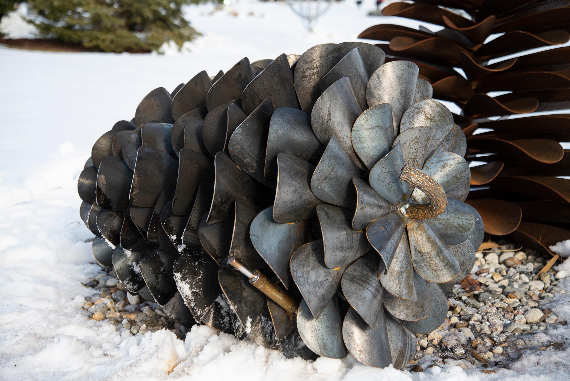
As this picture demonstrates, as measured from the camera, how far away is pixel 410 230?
82cm

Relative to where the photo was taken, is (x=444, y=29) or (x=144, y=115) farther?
(x=444, y=29)

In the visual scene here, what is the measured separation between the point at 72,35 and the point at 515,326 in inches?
350

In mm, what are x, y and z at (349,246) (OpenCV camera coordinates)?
(131, 114, 791)

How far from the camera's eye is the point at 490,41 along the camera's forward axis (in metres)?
1.47

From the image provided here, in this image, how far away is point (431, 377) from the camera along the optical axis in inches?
35.1

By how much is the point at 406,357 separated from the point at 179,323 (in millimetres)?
618

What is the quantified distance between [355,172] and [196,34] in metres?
8.43

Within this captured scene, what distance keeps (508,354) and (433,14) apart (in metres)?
1.26

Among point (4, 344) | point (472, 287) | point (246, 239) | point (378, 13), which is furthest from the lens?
point (378, 13)

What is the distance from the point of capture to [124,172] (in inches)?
40.2

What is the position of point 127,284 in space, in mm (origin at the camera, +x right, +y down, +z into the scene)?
(-435, 260, 1082)

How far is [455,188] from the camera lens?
95cm

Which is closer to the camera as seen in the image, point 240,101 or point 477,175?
point 240,101

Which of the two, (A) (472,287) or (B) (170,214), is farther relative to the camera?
(A) (472,287)

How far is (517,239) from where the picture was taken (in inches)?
57.7

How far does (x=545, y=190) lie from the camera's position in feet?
4.35

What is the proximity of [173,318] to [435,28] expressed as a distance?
28.5ft

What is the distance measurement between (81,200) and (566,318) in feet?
6.74

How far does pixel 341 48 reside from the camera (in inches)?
37.6

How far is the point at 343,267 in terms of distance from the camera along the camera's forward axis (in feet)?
2.70

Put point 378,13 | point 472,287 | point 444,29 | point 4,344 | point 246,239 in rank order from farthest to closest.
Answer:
point 378,13, point 444,29, point 472,287, point 4,344, point 246,239

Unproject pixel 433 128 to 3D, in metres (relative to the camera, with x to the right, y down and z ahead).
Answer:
(0.33, -0.14, 0.88)
